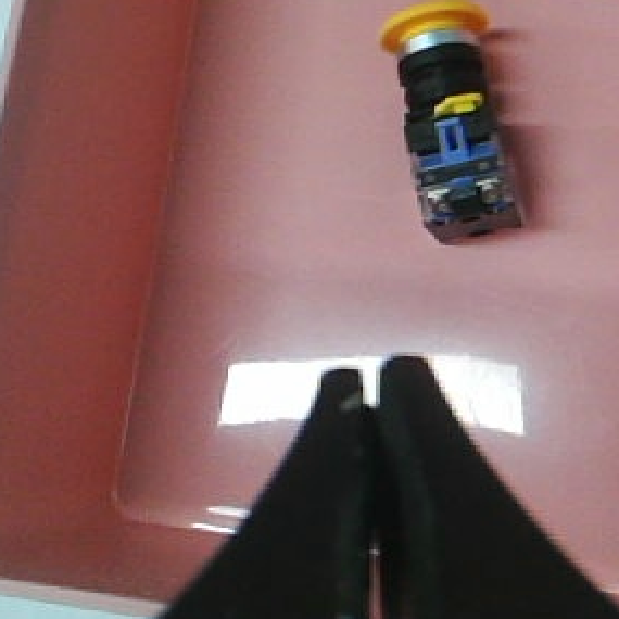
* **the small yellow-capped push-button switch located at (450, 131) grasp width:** 1 in.
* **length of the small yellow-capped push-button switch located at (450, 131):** 3 in.
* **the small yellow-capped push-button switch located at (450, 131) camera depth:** 12 in.
